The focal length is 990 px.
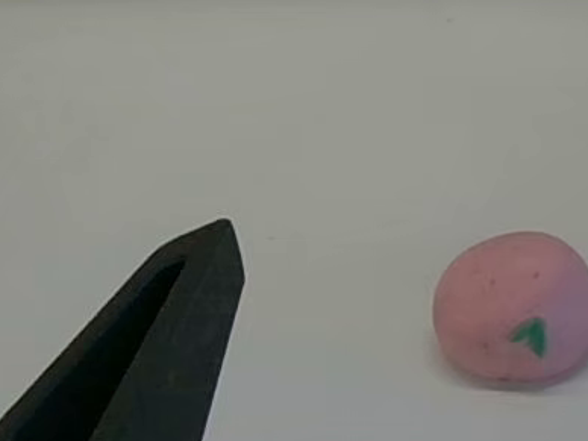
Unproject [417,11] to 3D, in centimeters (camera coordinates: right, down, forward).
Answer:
(9.0, -14.8, 70.5)

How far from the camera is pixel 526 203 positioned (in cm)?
51.4

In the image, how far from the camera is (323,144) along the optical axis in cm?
57.6

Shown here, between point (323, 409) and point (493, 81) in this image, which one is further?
point (493, 81)

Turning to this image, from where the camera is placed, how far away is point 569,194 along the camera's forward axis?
0.519 metres

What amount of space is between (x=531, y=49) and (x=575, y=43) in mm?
32

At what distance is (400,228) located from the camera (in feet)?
1.666

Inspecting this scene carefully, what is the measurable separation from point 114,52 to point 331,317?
0.311 meters

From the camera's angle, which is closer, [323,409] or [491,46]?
[323,409]

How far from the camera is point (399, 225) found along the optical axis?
20.10 inches

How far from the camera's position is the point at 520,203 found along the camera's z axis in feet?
1.687

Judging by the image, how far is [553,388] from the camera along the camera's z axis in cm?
40.6

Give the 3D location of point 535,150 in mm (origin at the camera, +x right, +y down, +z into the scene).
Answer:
(139, -40, 551)

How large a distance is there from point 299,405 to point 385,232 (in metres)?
0.124

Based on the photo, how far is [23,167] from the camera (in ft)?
1.918

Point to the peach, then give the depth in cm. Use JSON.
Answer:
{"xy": [516, 306], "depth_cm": 39.5}

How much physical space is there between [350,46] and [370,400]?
1.054 feet
